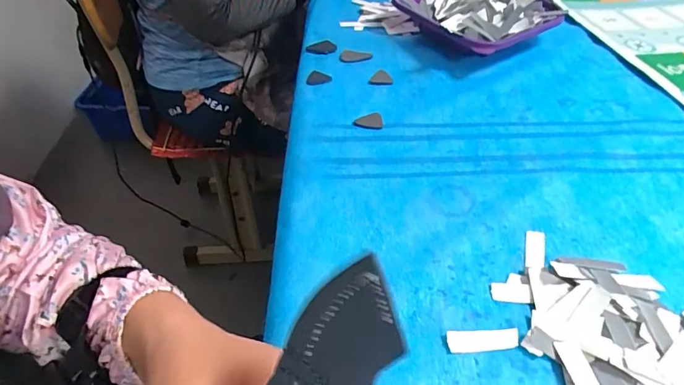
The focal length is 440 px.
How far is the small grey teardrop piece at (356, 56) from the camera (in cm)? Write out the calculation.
Edges: (340, 54), (371, 57)
Real size ≈ 3.7 cm
Size in pixels = sqrt((371 - 340)^2 + (57 - 54)^2) = 31 px
Depth = focal length * real size / size in pixels = 440 * 3.7 / 31 = 52.5 cm
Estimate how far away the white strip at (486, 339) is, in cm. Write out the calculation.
Edges: (446, 342), (518, 339)
Real size ≈ 4.7 cm
Size in pixels = sqrt((518 - 446)^2 + (342 - 339)^2) = 72 px
Depth = focal length * real size / size in pixels = 440 * 4.7 / 72 = 28.7 cm
